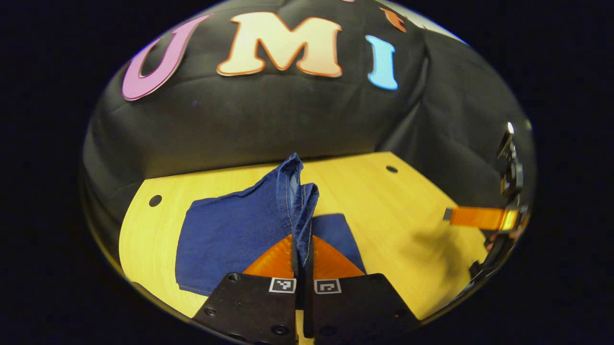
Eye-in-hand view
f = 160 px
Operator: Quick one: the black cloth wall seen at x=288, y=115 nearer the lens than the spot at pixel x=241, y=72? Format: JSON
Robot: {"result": false}
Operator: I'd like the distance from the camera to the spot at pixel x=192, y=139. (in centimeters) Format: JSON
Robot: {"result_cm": 31.7}
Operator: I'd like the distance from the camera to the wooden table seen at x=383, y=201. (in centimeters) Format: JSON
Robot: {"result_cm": 36.4}
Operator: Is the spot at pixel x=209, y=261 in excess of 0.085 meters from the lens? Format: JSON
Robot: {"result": true}
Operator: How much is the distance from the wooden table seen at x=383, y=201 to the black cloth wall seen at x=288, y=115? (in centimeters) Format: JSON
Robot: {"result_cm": 35.8}
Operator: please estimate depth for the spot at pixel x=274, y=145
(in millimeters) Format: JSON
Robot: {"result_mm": 418}
